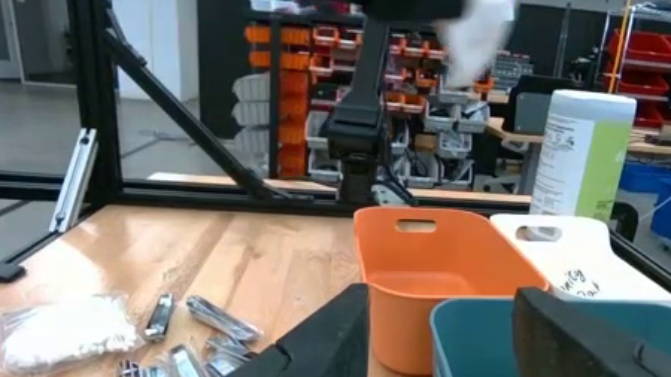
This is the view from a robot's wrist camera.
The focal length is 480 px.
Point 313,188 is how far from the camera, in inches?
Somewhere near 31.4 inches.
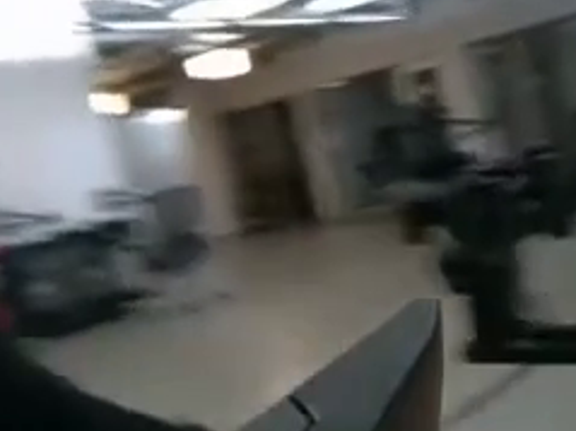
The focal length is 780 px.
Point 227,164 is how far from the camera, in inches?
Somewhere near 207.1 inches.
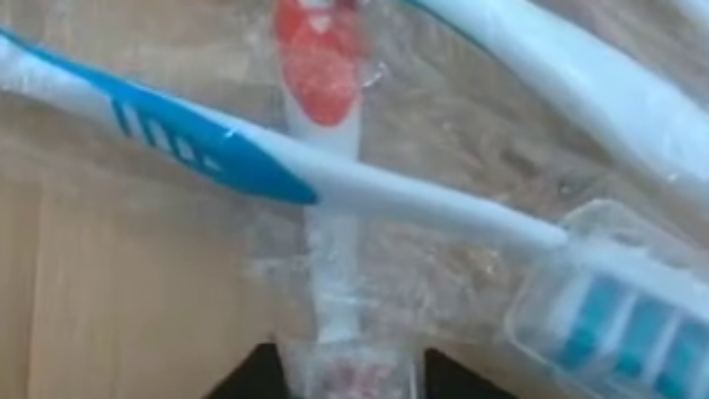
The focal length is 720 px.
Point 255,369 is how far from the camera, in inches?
Somewhere near 3.6 inches.
